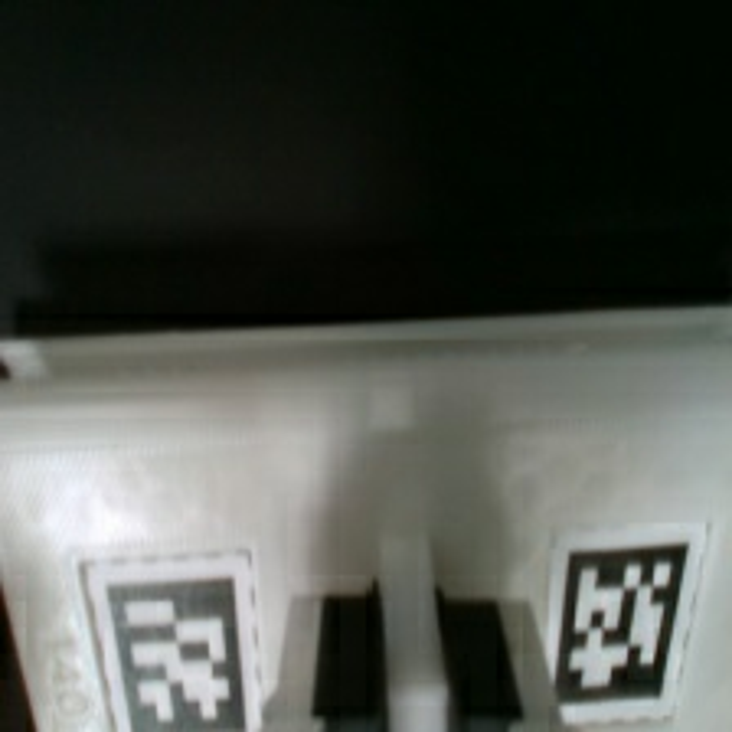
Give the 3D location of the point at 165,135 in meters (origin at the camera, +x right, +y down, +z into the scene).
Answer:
(-0.032, -0.020, 0.082)

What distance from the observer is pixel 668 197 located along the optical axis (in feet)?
0.291

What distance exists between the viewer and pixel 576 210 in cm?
8.9

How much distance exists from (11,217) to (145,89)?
1.03 inches

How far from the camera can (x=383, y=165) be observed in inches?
3.33

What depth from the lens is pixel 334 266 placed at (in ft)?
0.292

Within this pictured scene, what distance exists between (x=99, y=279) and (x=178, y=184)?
17mm

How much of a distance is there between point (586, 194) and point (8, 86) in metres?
0.093

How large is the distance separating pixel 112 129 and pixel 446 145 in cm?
5.3

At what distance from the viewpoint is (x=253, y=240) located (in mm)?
87

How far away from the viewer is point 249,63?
3.12 inches

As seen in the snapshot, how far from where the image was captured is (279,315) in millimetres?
91

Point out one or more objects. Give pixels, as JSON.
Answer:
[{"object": "cabinet", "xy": [393, 459]}]

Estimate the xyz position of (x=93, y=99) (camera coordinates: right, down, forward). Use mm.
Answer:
(-43, -23, 80)

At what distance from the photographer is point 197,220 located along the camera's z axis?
0.281 ft
